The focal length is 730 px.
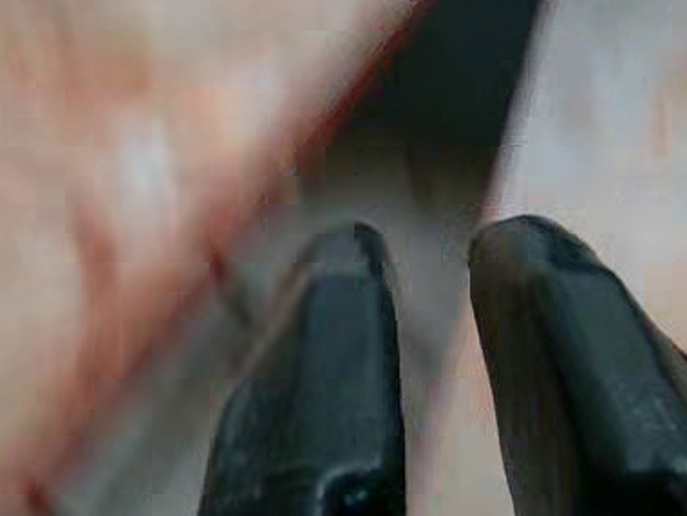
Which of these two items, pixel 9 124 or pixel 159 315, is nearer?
pixel 159 315

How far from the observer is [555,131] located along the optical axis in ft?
1.217

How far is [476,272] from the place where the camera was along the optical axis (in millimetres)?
96

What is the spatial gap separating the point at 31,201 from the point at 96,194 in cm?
3.0

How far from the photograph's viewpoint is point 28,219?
32.9 cm

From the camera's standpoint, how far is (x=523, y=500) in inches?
3.16

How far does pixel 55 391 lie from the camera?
0.253 metres

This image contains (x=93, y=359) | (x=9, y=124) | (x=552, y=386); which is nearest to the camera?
(x=552, y=386)

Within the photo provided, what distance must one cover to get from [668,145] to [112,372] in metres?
0.279

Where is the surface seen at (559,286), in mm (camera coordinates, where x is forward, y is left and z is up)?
(74, -21, -3)

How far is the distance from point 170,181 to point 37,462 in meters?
0.157

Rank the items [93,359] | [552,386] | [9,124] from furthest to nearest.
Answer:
[9,124], [93,359], [552,386]

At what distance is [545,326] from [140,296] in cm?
24.4

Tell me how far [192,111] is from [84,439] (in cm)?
21.0

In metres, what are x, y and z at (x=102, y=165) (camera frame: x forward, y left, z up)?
(0.362, 0.122, 0.046)

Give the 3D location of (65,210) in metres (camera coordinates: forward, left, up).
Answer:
(0.335, 0.130, 0.022)

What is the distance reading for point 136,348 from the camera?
270mm

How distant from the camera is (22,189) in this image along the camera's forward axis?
347 mm

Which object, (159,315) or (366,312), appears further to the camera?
(159,315)

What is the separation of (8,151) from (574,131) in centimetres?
29.2

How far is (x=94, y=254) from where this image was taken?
0.311 meters

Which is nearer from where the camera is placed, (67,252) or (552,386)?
(552,386)

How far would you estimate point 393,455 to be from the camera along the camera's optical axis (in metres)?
0.063
